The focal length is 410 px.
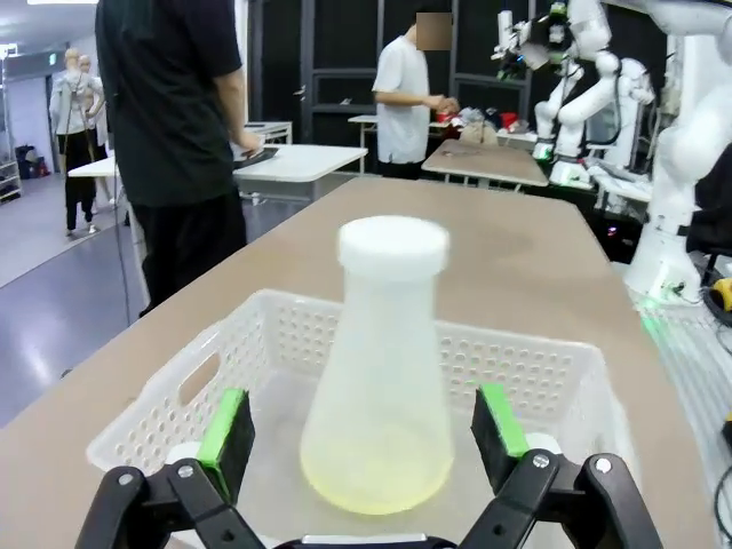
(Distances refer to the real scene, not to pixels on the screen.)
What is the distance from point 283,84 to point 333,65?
2.340 ft

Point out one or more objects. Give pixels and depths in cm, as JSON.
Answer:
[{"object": "whitish capped conical flask", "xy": [384, 378], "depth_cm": 19.4}]

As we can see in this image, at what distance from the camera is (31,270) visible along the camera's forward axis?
8.331 feet

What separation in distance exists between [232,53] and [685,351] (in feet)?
3.917

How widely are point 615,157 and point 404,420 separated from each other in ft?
10.464

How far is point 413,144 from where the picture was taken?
2.246 m

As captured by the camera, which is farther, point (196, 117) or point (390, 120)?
point (390, 120)

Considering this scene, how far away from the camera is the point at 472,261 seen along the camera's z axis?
609 millimetres

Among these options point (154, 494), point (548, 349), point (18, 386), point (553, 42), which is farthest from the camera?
point (18, 386)

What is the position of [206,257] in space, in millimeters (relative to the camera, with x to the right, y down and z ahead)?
(-406, -61, 1017)

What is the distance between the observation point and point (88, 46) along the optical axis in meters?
4.896

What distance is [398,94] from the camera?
2013 mm

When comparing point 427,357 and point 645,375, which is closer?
point 427,357

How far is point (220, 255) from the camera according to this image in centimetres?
103.5

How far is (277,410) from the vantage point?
31.9cm

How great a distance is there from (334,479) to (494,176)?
1.812 meters

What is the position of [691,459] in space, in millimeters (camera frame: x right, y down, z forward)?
(283, 154, 254)

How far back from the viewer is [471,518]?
23.7 centimetres
